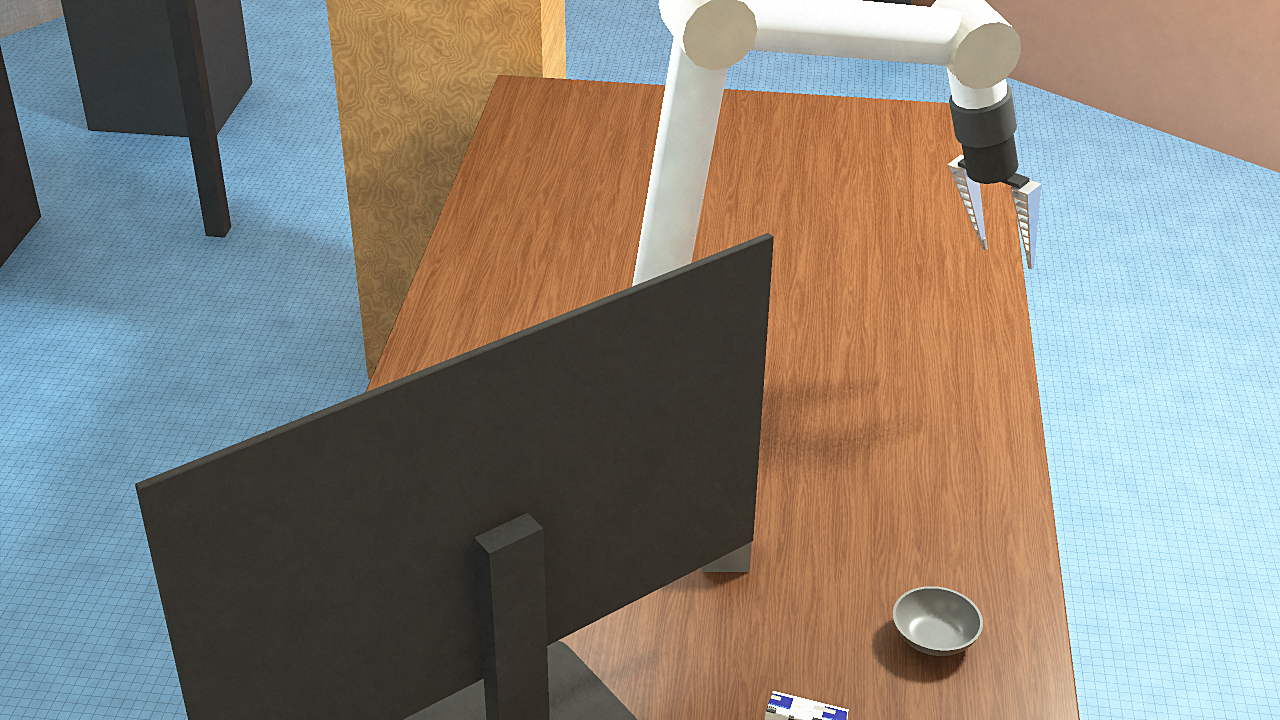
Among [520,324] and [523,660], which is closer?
[523,660]

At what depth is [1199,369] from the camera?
3277 mm

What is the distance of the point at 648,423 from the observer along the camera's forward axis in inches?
58.73

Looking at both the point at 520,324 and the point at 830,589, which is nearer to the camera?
the point at 830,589

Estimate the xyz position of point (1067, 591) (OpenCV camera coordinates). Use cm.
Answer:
(71.8, 38.9, 276.6)

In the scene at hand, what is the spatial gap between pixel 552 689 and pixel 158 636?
1239 millimetres

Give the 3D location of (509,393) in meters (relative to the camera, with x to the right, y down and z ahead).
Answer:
(-0.108, 0.028, 1.364)

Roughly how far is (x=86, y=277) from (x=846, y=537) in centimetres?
221.4

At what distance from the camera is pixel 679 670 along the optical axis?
1.677 meters

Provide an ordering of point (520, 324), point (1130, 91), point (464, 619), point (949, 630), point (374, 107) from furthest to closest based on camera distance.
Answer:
point (1130, 91)
point (374, 107)
point (520, 324)
point (949, 630)
point (464, 619)

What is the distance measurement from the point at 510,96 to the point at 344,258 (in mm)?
1005

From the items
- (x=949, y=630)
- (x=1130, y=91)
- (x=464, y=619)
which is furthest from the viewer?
(x=1130, y=91)

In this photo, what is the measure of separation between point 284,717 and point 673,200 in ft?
2.262

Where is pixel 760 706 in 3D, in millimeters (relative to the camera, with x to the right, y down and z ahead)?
(120, 345, 1640)

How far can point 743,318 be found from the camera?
1500 mm

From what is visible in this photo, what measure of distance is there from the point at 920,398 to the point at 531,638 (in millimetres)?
737

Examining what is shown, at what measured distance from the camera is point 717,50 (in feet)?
5.432

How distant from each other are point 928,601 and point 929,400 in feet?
1.219

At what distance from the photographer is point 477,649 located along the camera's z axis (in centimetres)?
150.4

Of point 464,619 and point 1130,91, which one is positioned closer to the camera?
point 464,619

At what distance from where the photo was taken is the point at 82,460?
9.902 feet

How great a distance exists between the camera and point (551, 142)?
8.428 feet

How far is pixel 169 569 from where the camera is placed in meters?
1.237
